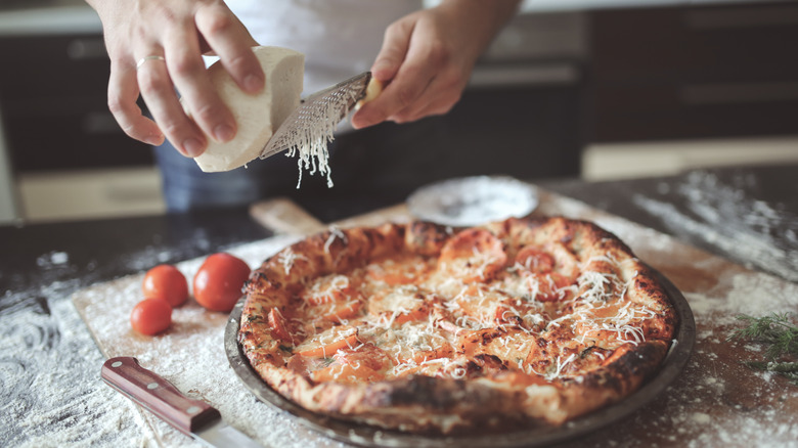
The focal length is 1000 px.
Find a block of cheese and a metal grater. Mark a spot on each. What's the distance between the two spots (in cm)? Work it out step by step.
Block of cheese: pixel (255, 107), depth ≈ 60.2 cm
Metal grater: pixel (317, 116), depth ≈ 64.8 cm
Gap across the image ≈ 3.4 cm
Depth gap = 64.8 - 60.2 = 4.6 cm
Total distance = √(gap across the image² + depth gap²) = √(3.4² + 4.6²) = 5.7 cm
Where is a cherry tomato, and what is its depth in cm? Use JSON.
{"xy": [220, 281], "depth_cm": 73.0}
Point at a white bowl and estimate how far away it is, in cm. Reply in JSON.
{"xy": [473, 200], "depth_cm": 93.4}
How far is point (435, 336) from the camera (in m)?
0.645
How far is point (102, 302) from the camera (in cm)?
75.6
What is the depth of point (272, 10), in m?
0.907
